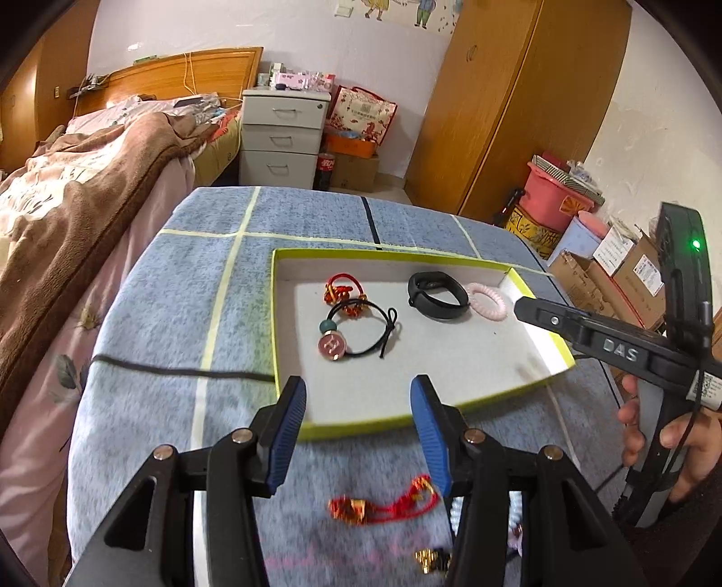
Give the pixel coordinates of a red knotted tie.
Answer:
(342,289)

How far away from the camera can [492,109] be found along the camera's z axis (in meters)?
0.77

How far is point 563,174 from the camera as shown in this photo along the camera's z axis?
0.73 m

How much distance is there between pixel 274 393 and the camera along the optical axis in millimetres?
171

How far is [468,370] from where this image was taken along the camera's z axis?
0.722ft

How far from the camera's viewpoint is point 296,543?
111 millimetres

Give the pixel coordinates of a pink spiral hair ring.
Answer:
[488,300]

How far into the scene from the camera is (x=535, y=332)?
0.27m

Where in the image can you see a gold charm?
(430, 560)

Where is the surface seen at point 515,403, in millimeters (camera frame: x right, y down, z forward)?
(141, 82, 208)

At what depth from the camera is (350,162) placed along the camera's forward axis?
4.655ft

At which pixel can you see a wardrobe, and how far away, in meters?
(518, 104), 0.692 meters

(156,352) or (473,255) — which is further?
(473,255)

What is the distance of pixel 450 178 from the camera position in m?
1.12

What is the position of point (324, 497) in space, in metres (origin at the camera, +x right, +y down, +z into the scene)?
(-0.019, 0.109, 0.135)

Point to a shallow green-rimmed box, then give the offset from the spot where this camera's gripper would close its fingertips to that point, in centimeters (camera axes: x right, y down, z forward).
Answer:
(289, 257), offset (-5.7, -8.0, 9.9)

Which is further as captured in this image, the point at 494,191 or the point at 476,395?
the point at 494,191

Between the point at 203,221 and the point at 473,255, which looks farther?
the point at 473,255

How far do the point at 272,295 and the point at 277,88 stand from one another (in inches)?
53.55

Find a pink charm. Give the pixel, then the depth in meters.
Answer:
(356,332), 0.221 meters

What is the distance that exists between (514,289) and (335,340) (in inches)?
9.28

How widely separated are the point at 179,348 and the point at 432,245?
30.5cm

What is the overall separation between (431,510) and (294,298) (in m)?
0.19
